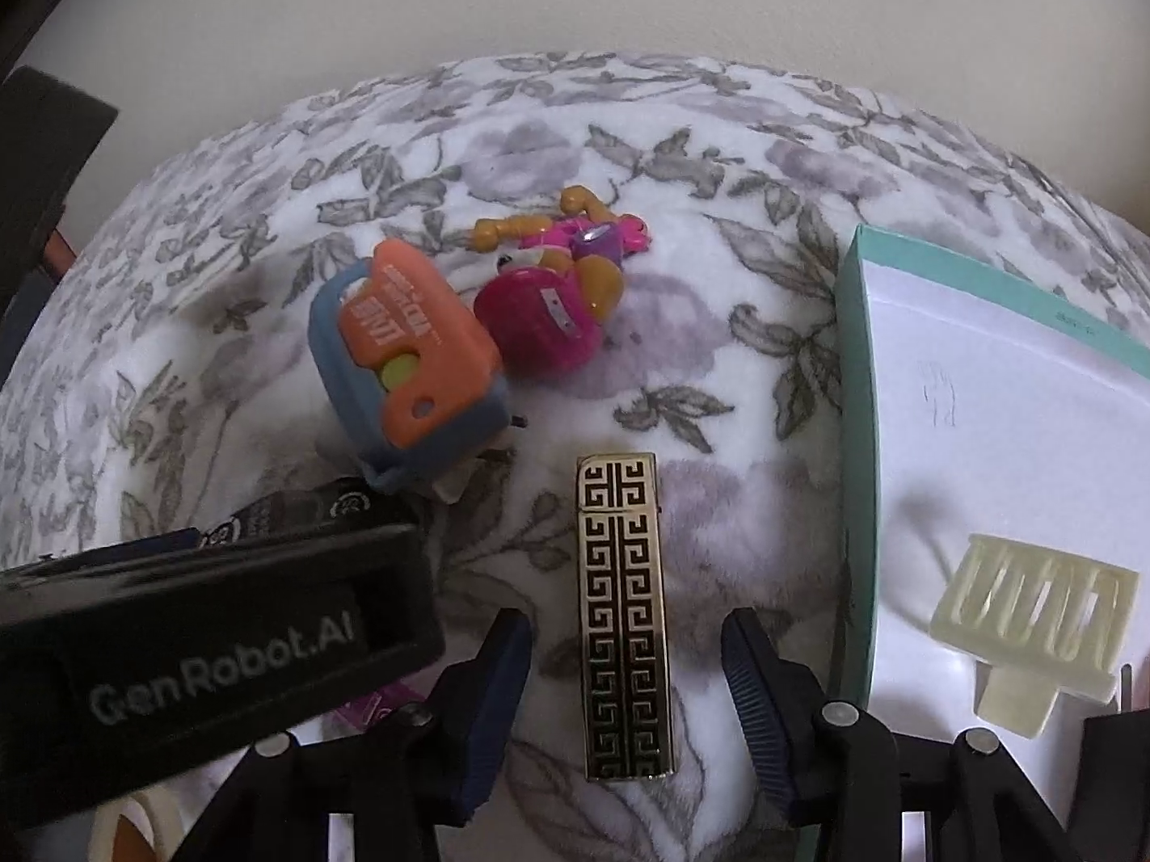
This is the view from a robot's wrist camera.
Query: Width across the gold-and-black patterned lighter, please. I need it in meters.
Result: 0.019
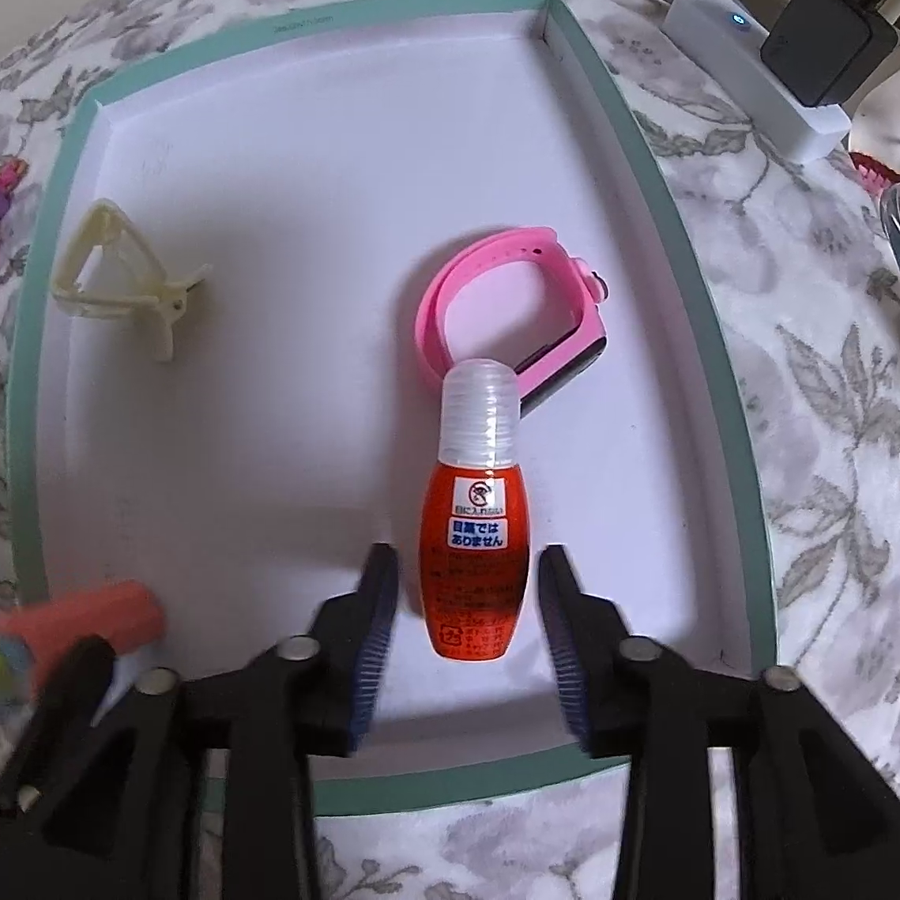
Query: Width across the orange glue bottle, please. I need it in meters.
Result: 0.025
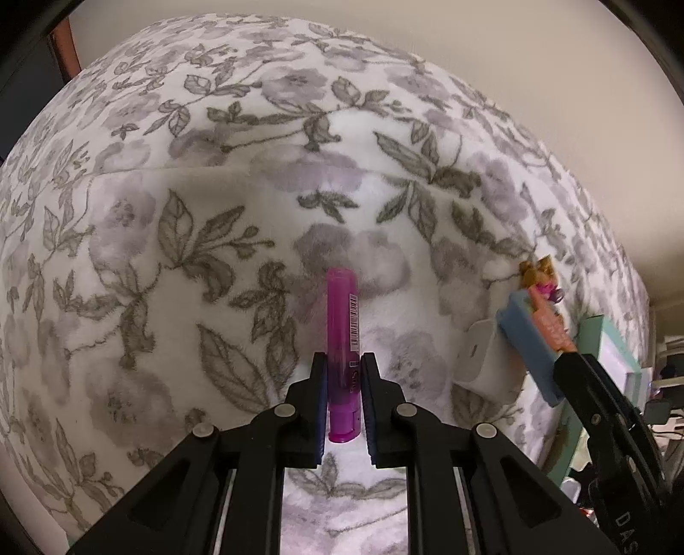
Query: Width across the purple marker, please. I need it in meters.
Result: 0.014
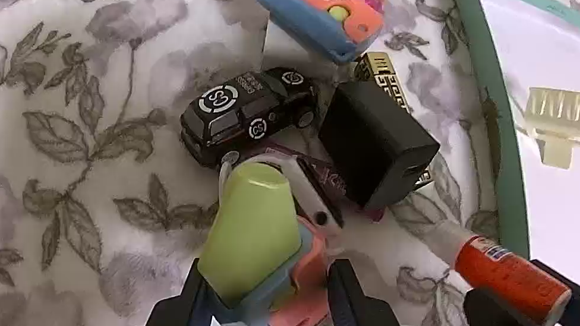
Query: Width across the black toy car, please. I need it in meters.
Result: 0.033
